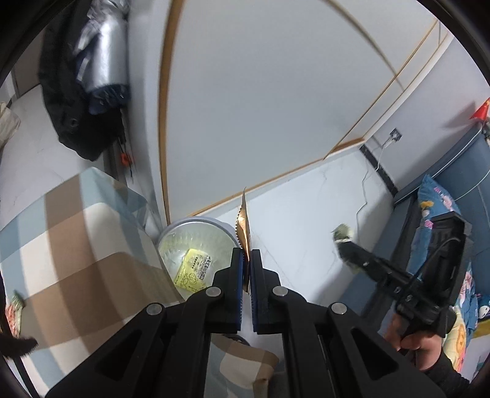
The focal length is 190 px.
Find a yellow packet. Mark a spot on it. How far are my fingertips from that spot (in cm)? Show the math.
Where the fingertips would meet: at (243, 257), depth: about 13.1 cm
Yellow packet: at (196, 261), depth: about 53.2 cm
Forward = object depth - fingertip depth = 53.2 - 13.1 = 40.1 cm
Right of the fingertips: about -14.2 cm
Down from the fingertips: about 12.3 cm
Distance = sqrt(forward^2 + right^2 + down^2) = sqrt(40.1^2 + (-14.2)^2 + 12.3^2) = 44.3 cm
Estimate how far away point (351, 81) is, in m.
0.318
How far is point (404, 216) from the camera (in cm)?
78.2
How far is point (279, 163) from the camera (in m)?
0.554
